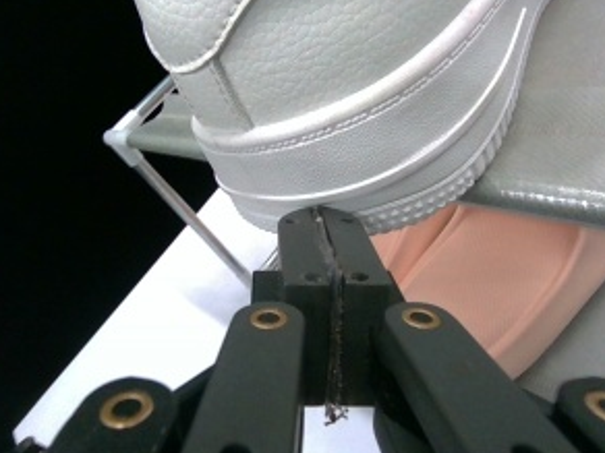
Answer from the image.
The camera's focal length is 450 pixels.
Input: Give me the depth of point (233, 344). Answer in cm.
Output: 6.4 centimetres
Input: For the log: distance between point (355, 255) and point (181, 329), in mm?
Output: 373 millimetres
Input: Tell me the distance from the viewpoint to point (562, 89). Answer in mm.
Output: 127 millimetres
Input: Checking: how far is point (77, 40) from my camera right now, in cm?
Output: 95.8 centimetres
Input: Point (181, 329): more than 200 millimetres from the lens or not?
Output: yep
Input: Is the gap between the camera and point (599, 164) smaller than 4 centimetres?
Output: nope
